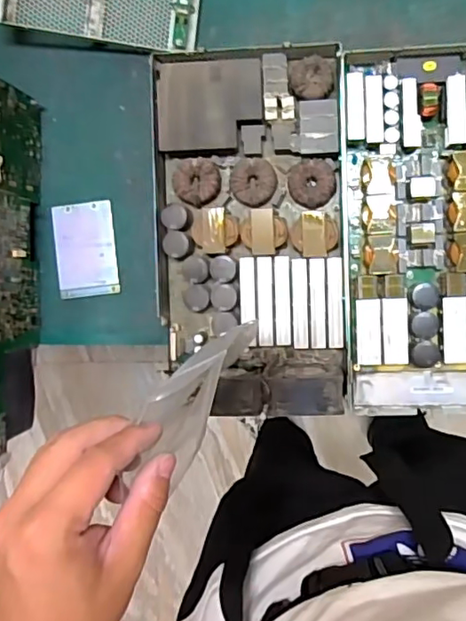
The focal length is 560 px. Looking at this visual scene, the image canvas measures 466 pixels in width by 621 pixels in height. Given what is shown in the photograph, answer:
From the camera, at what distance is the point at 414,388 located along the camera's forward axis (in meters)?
0.62

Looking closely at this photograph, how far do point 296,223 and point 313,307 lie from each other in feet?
0.33

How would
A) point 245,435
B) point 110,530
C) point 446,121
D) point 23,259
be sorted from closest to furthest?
point 110,530, point 446,121, point 23,259, point 245,435

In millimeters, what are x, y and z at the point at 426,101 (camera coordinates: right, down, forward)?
(204, -221, 568)

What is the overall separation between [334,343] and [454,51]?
0.34m

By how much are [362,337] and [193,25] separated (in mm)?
398

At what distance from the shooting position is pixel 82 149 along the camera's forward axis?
26.15 inches

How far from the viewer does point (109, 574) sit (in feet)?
0.97

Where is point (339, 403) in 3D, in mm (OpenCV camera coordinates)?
(110, 95, 574)

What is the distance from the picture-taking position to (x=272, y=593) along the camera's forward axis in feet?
1.49

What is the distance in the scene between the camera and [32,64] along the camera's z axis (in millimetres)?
660

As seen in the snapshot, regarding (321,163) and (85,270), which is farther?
(85,270)

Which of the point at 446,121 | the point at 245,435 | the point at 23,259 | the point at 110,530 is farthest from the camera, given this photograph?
the point at 245,435

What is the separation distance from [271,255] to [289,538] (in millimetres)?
281

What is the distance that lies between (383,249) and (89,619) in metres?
0.43

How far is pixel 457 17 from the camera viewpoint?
1.938 ft

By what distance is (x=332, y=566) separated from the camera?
0.44m

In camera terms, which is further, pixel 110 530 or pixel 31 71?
pixel 31 71

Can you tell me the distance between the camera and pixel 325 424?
4.507 feet

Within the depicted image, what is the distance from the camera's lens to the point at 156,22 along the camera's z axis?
2.052 feet

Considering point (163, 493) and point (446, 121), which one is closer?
point (163, 493)

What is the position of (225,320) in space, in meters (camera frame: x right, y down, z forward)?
(-0.007, 0.011, 0.628)

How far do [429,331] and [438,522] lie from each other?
0.22 m
